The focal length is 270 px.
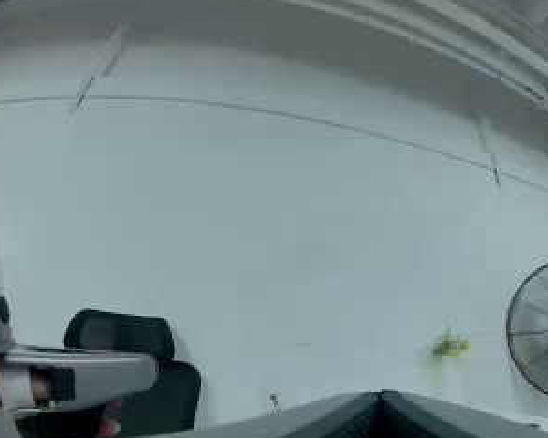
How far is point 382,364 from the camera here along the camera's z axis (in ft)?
3.12

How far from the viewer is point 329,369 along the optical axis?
3.106 ft

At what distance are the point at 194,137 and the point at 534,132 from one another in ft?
8.73

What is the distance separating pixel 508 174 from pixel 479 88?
0.93m

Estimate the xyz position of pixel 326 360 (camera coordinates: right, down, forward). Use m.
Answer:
(0.170, 0.537, 0.963)

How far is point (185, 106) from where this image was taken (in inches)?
56.07

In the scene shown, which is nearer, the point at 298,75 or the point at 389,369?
the point at 389,369

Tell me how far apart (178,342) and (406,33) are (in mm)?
1884

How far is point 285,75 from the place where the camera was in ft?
5.20

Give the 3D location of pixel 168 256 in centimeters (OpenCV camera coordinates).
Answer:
(-40.9, 13.4, 111.7)

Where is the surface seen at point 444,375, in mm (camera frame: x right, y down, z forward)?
(664, 650, 865)

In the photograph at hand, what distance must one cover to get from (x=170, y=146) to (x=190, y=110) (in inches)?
9.08

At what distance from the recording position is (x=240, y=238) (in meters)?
1.16

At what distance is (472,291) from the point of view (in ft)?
3.56

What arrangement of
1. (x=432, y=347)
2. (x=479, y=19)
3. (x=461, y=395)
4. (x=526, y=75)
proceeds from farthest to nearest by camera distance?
1. (x=526, y=75)
2. (x=479, y=19)
3. (x=432, y=347)
4. (x=461, y=395)

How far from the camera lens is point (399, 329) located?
1.01 metres

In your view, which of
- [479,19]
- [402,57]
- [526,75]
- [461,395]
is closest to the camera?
[461,395]

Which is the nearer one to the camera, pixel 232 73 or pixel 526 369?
pixel 526 369

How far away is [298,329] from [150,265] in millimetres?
616

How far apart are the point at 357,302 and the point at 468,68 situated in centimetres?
238.5

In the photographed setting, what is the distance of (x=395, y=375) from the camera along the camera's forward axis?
3.046 feet

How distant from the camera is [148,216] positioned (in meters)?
1.18

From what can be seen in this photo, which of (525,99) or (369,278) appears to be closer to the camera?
(369,278)
